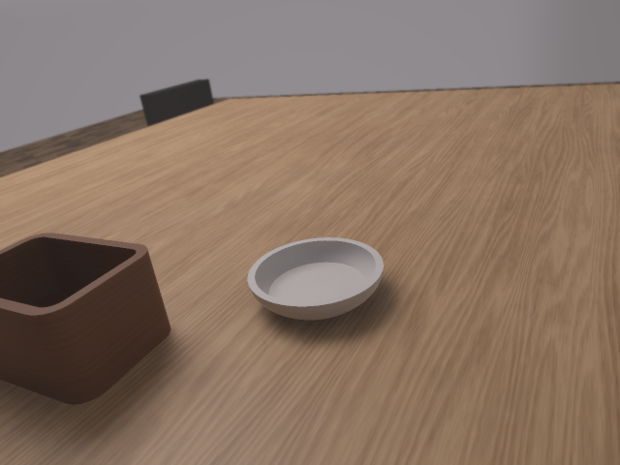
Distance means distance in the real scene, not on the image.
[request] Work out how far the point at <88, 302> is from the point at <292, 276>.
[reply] 0.118 metres
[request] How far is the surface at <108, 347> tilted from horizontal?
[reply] 90 deg
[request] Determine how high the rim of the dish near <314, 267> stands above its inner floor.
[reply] 0.012 metres
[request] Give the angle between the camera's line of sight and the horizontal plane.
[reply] 25 deg
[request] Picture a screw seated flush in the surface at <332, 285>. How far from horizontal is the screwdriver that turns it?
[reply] 90 deg
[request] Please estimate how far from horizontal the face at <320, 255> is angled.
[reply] 54 deg
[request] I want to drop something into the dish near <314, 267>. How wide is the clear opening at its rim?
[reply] 0.069 metres
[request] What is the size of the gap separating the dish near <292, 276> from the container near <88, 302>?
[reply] 0.046 metres
